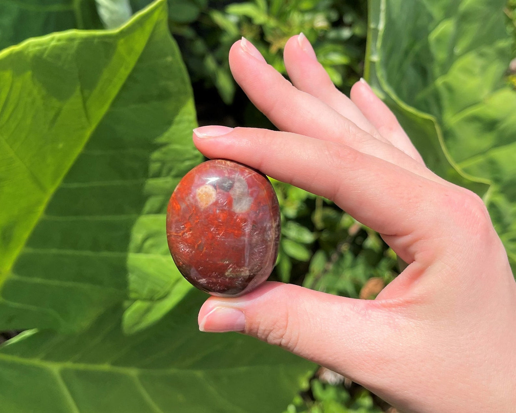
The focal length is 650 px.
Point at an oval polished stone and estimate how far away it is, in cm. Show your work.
Pixel: (224, 227)
Endpoints: (218, 159), (229, 295)
Span in the image = sqrt((229 - 218)**2 + (295 - 159)**2) = 136 px
Actual span ~ 4.2 cm
Depth = focal length * actual span / span in the image = 650 * 4.2 / 136 = 20.1 cm
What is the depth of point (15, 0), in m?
0.235
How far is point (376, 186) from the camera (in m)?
0.201
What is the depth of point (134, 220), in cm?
23.8
